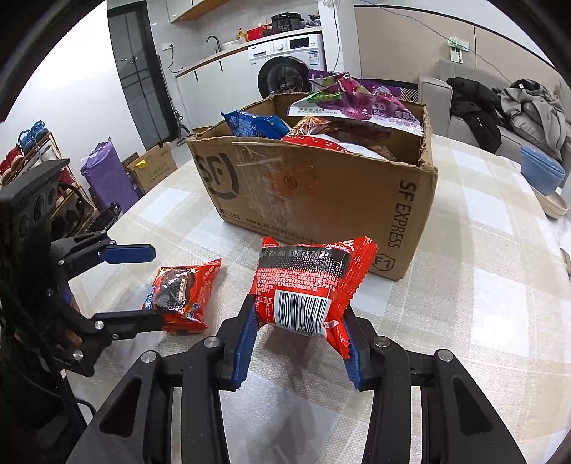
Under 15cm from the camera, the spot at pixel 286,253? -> yes
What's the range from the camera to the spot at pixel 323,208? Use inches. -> 6.3in from the camera.
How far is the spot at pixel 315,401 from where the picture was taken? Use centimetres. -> The spot at pixel 315,401 sits about 11.9cm away.
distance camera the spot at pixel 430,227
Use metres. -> 0.203m, roughly.
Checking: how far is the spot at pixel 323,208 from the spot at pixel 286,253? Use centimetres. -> Best guess: 6.3cm.
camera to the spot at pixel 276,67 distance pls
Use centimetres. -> I'd estimate 144.9cm.
